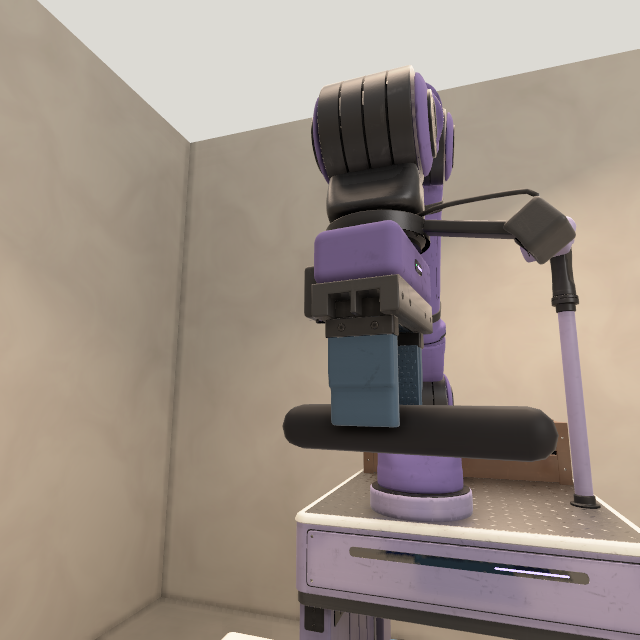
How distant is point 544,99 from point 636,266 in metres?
1.026

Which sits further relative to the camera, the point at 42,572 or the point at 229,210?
the point at 229,210

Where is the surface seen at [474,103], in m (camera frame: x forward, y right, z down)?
(2.473, 0.883, -1.238)

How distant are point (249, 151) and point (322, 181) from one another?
1.970 feet

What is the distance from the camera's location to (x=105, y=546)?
7.192 ft

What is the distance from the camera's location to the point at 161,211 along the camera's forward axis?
9.013ft

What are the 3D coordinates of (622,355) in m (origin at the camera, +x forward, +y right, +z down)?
(2.032, 1.421, 0.167)

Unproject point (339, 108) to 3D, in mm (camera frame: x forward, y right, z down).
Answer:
(279, 13, -136)

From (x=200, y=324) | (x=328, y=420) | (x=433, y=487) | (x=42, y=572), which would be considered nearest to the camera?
(x=328, y=420)

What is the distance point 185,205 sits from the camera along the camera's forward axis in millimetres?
2995

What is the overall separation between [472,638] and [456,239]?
1964 millimetres

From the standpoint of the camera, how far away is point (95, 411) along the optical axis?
2177 mm

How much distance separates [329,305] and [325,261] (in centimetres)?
2.6

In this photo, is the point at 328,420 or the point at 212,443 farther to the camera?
the point at 212,443

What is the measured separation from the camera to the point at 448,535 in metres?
0.695

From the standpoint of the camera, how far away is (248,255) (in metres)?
2.773

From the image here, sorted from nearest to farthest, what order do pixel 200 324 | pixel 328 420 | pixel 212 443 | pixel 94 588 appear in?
1. pixel 328 420
2. pixel 94 588
3. pixel 212 443
4. pixel 200 324

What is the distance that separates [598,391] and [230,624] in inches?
85.84

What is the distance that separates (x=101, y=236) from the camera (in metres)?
2.273

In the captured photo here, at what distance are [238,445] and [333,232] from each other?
2.495 meters

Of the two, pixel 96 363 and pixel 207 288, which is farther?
pixel 207 288

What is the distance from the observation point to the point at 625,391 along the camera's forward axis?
6.573 ft

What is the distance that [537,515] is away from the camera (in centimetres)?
77.7
